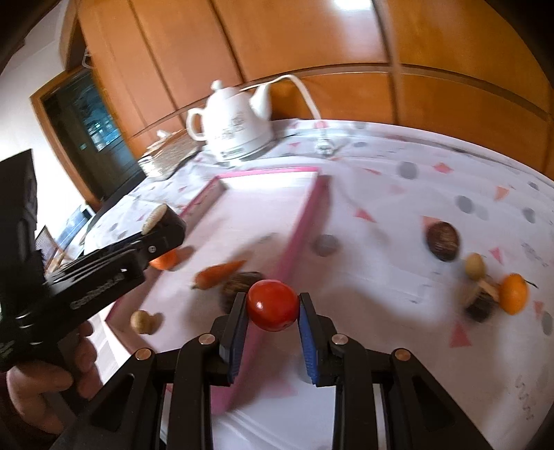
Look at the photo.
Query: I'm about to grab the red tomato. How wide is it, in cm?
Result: 2.8 cm
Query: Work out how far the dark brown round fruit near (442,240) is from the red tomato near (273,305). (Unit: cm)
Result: 17.7 cm
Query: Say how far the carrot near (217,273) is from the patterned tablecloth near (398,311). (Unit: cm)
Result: 17.6 cm
